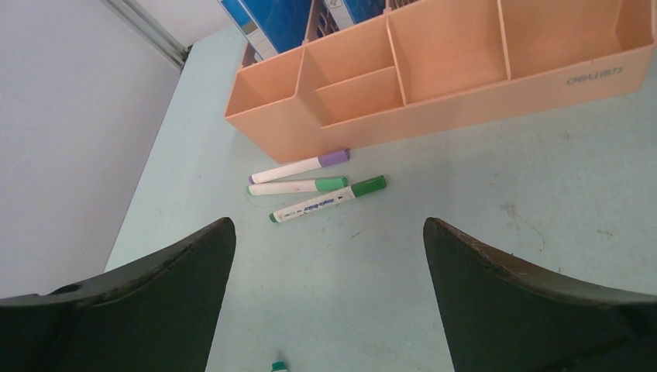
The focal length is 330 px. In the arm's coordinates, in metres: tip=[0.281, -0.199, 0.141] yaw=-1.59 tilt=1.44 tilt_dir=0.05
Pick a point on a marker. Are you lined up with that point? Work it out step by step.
Marker: at (375, 184)
Spot straight below the gripper: (405, 293)
Error right in the image ~ -0.014 m
Error up in the image ~ 0.096 m
Image right, in the arm's axes = (cos(yaw), sin(yaw)) = (cos(-1.59), sin(-1.59)) = (-0.019, -1.000)
Image up, in the arm's axes = (-sin(yaw), cos(yaw)) = (1.000, -0.019)
Move = error right * image right + error up * image up = -0.014 * (-0.019, -1.000) + 0.096 * (1.000, -0.019) = (0.096, 0.012) m
Target = tip + move = (0.281, -0.199) + (0.096, 0.012) = (0.377, -0.187) m
Distance to move = sqrt(0.096**2 + 0.012**2) = 0.097 m
Lined up (within 0.02 m)? 0.097 >= 0.02, so no
